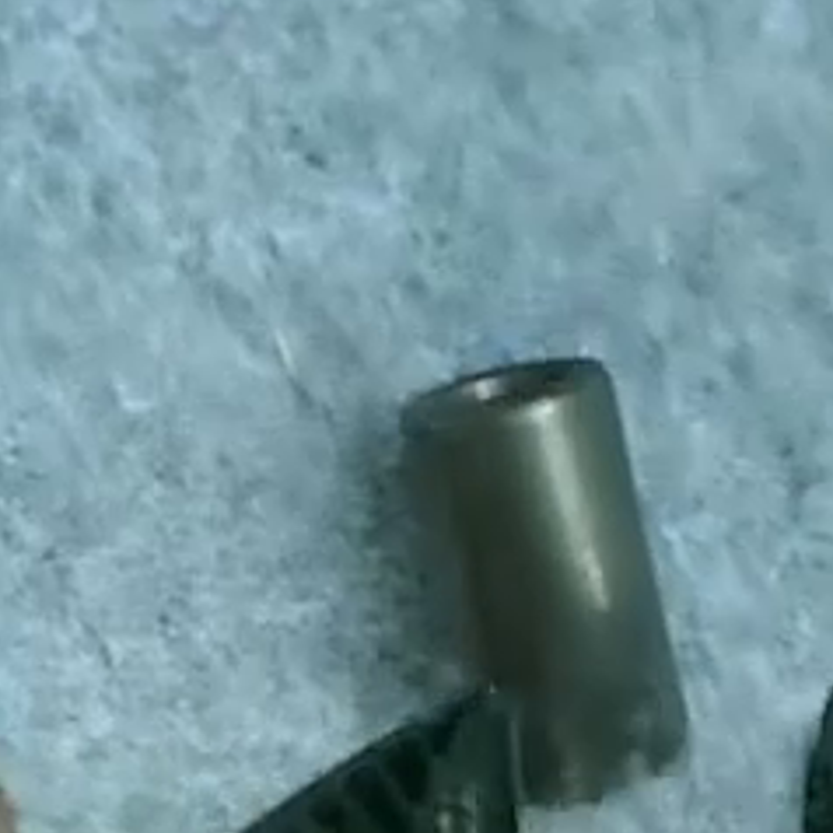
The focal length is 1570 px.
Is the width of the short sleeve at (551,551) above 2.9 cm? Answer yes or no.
No
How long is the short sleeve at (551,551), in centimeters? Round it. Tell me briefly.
Judging from the image, the short sleeve at (551,551) is about 4 cm long.
